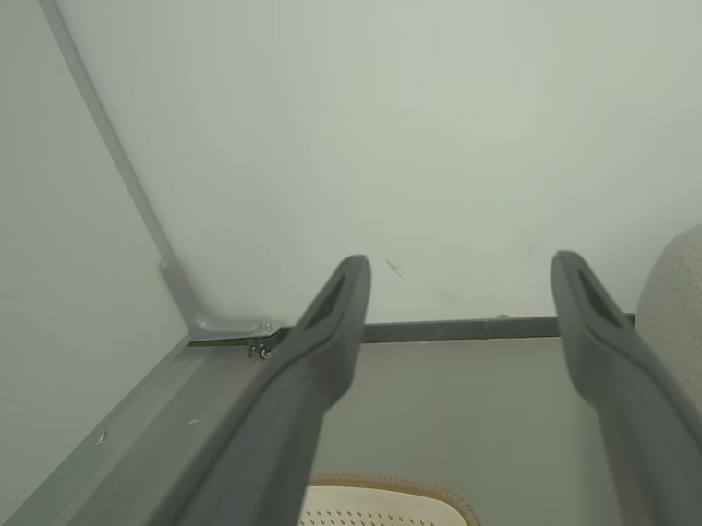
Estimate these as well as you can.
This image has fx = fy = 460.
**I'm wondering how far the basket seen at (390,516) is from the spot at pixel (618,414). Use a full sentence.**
The basket seen at (390,516) lies at a distance from the spot at pixel (618,414) of about 53.7 cm.

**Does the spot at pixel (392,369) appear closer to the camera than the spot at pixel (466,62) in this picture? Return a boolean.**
false

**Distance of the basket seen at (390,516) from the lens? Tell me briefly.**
The depth of the basket seen at (390,516) is 53.4 cm.

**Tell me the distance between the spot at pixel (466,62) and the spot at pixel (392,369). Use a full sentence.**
The straight-line distance between the spot at pixel (466,62) and the spot at pixel (392,369) is 58.4 cm.

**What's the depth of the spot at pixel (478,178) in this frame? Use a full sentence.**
From the lens, the spot at pixel (478,178) is about 75.6 cm away.

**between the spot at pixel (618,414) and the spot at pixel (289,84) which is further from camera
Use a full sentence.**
Measured from the camera, the farther of the spot at pixel (618,414) and the spot at pixel (289,84) is the spot at pixel (289,84).

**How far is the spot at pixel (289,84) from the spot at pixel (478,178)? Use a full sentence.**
The segment joining the spot at pixel (289,84) and the spot at pixel (478,178) has a length of 35.8 cm.

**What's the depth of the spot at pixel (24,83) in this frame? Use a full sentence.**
Judging by eye, the spot at pixel (24,83) is 84.5 cm from the camera.

